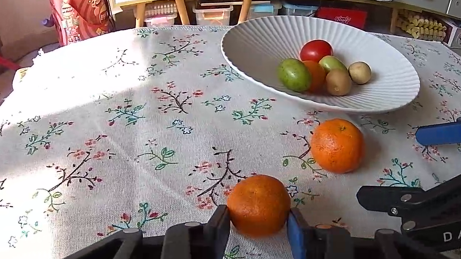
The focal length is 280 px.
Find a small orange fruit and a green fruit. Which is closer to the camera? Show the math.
Small orange fruit: pixel (258, 204), depth ~ 14.3 cm
Green fruit: pixel (295, 76), depth ~ 24.0 cm
Depths: 14.3 < 24.0
Answer: small orange fruit
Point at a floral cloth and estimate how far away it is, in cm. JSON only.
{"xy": [126, 129], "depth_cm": 22.8}
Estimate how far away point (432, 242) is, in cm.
11.8
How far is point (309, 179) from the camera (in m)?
0.207
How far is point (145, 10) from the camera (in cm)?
101.9
